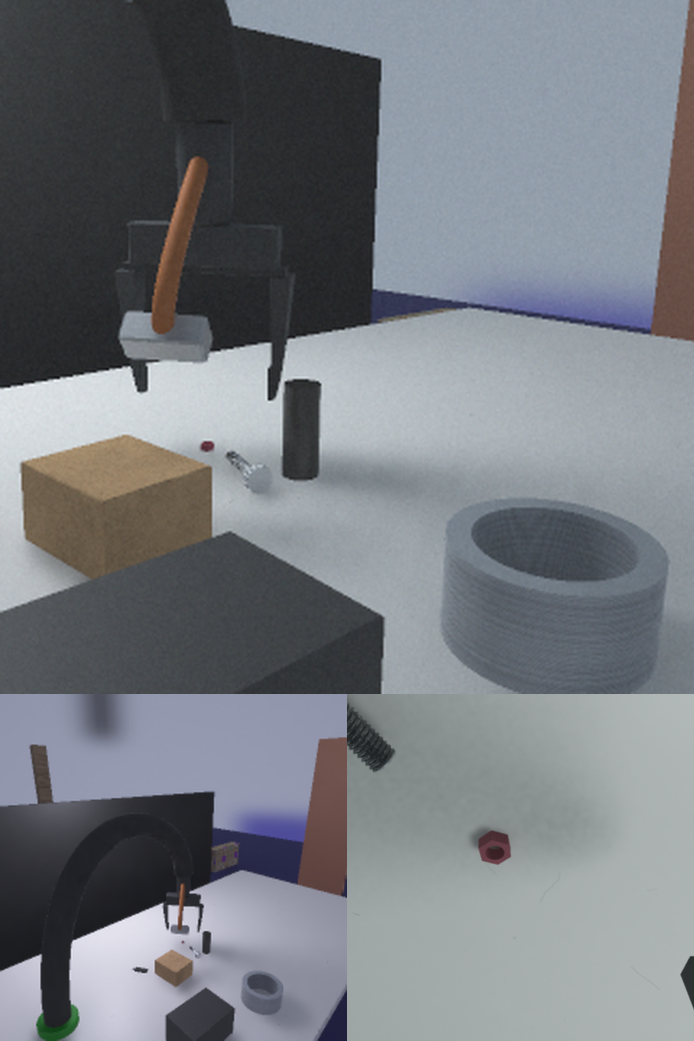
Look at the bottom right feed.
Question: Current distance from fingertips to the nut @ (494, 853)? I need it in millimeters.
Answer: Something like 40 mm.

